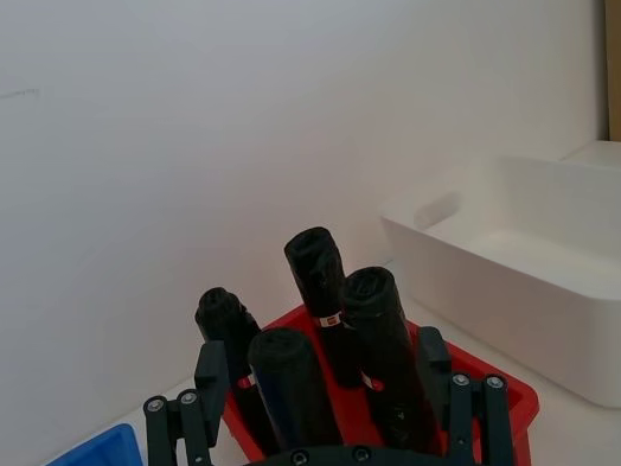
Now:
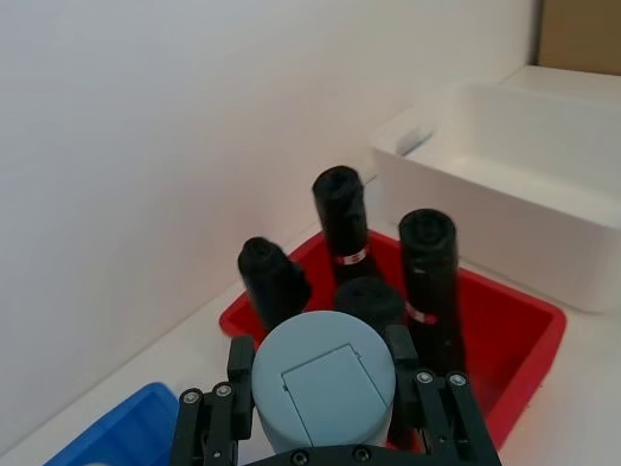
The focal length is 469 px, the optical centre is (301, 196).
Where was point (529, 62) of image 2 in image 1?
[599, 137]
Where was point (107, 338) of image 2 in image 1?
[110, 384]
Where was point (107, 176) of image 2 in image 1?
[117, 231]
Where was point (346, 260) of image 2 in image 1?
[322, 322]
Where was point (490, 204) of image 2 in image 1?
[480, 273]
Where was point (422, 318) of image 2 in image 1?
[370, 383]
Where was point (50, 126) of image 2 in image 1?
[69, 185]
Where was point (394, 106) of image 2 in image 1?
[424, 179]
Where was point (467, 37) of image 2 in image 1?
[511, 112]
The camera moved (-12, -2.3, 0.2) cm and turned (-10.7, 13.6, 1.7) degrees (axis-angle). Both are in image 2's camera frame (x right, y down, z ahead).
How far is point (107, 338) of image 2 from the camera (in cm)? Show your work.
Match in image 1: (110, 384)
Lens distortion: small
Without the rotation = (110, 384) rotated by (10.7, -13.6, -1.7) degrees = (-14, 313)
Disparity in x = -14 - 107 = -121 px
Pixels from centre = -14 - 301 = -315 px
Depth = (focal length * move right - pixels from centre * move ahead) / disparity = (469 * (-12) - (-315) * 0.2) / (-121) = (-5628 - (-63)) / (-121) = -5565 / (-121) = 46.0 cm
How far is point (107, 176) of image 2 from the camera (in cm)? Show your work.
Match in image 1: (117, 231)
Lens distortion: small
Without the rotation = (117, 231) rotated by (10.7, -13.6, -1.7) degrees = (-29, 150)
Disparity in x = -29 - 107 = -136 px
Pixels from centre = -29 - 301 = -330 px
Depth = (focal length * move right - pixels from centre * move ahead) / disparity = (469 * (-12) - (-330) * 0.2) / (-136) = (-5628 - (-66)) / (-136) = -5562 / (-136) = 40.9 cm
